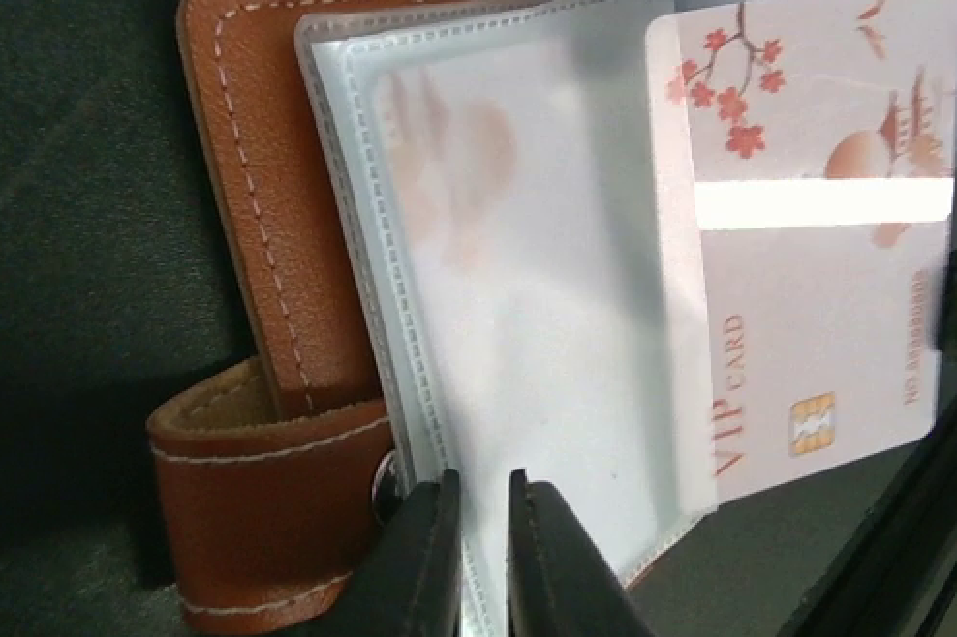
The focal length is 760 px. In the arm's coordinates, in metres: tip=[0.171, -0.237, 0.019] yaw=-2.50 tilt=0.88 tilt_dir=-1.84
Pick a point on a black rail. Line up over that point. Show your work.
Black rail: pixel (944, 562)
Where the gripper would land: (474, 516)
Error right in the image ≈ 0.218 m
Error up in the image ≈ -0.059 m
Image right, in the arm's axes = (cos(yaw), sin(yaw)) = (cos(-2.50), sin(-2.50)) = (-0.801, -0.598)
Image up, in the arm's axes = (-sin(yaw), cos(yaw)) = (0.598, -0.801)
Move = error right × image right + error up × image up = 0.218 × (-0.801, -0.598) + (-0.059) × (0.598, -0.801) = (-0.210, -0.083) m
Goal = tip + move = (0.171, -0.237) + (-0.210, -0.083) = (-0.039, -0.320) m
Distance to move = √((-0.210)² + (-0.083)²) = 0.226 m
Lined up before the move (within 0.02 m)? 0.226 ≥ 0.02, so no
